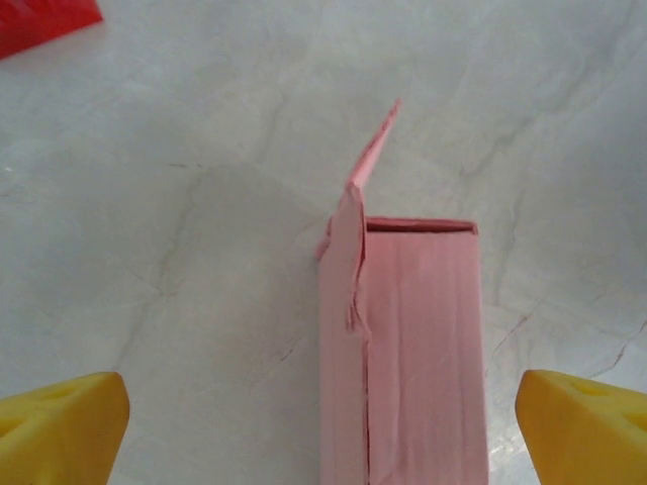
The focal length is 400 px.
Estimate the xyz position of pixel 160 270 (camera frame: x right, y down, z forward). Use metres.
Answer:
(-0.082, 0.014, 0.205)

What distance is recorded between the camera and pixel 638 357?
20.8 centimetres

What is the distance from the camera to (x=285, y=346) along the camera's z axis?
203 millimetres

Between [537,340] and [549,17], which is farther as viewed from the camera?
[549,17]

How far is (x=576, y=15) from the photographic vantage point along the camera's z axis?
0.229m

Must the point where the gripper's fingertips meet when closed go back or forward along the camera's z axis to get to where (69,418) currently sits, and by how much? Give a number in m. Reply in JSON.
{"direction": "back", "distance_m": 0.019}

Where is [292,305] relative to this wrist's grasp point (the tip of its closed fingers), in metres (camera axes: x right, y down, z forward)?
(-0.014, -0.003, 0.113)

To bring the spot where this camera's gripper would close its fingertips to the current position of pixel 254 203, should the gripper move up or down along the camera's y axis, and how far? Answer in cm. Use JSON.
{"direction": "up", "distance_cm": 5.7}

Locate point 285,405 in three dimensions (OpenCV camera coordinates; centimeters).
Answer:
(-1.6, 8.2, 20.0)

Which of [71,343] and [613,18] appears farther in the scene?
[613,18]

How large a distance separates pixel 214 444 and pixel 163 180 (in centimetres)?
13.8

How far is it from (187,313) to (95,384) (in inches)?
4.84

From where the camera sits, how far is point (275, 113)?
0.217 metres

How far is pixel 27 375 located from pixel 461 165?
0.251 m

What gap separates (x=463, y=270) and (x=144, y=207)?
0.541ft

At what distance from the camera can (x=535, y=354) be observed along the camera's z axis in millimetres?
206

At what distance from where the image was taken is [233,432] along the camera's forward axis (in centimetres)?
19.7

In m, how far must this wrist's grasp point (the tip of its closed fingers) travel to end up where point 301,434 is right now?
0.122

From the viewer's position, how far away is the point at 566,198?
8.52 inches

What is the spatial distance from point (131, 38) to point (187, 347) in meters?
0.172

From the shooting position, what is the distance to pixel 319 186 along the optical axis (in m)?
0.213

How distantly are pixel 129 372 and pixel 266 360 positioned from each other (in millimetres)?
69

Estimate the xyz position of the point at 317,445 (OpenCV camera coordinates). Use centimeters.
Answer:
(0.0, 10.1, 19.8)

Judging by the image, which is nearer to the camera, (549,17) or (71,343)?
(71,343)

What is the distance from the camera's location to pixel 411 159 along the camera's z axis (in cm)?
21.6
